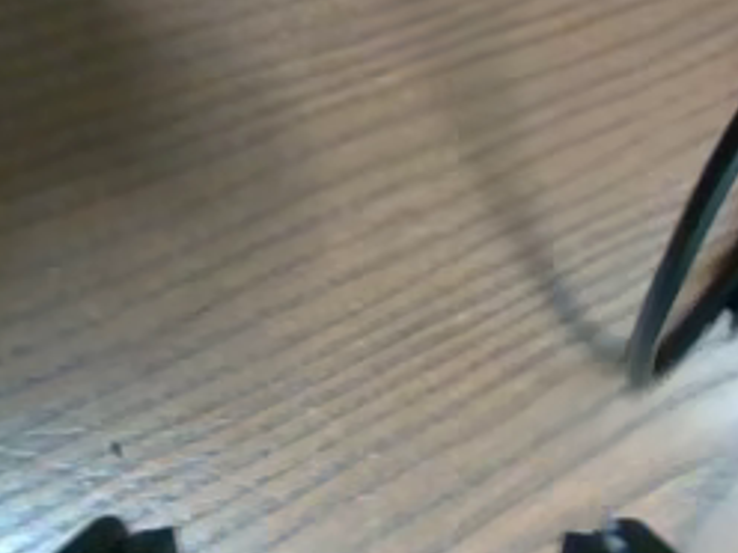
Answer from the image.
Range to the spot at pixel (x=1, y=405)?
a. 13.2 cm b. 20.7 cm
a
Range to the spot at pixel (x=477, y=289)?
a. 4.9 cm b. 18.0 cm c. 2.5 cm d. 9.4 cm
b
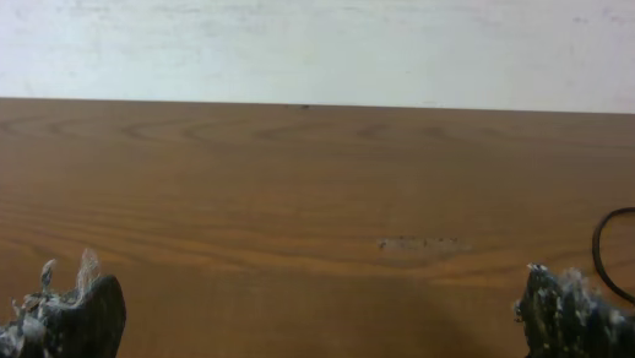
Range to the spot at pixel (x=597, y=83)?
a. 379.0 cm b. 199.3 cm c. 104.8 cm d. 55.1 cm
d
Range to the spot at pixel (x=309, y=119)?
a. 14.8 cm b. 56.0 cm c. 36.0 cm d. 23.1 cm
b
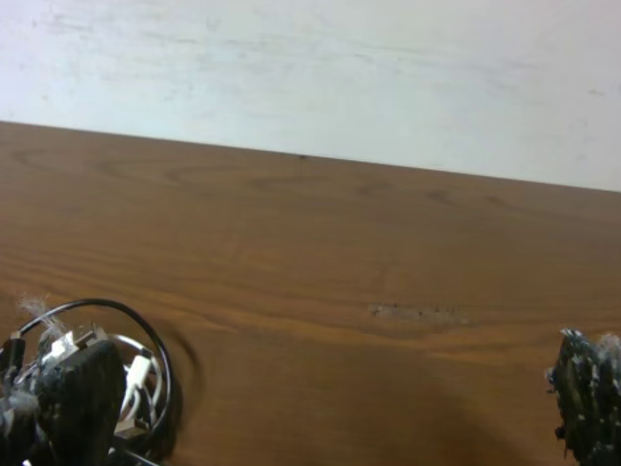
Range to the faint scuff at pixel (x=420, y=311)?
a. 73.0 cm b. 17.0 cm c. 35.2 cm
c
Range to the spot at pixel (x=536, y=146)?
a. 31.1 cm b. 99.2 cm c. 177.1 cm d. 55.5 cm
d
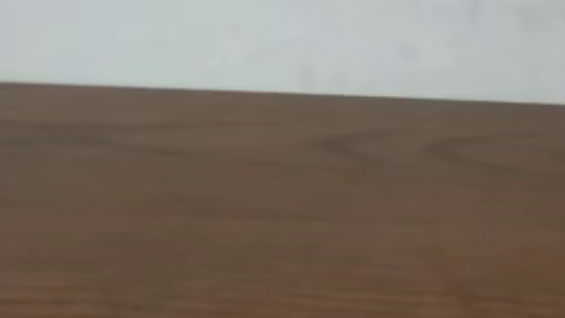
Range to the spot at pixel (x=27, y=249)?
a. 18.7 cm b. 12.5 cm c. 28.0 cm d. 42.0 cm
d
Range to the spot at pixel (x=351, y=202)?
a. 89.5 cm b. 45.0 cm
b
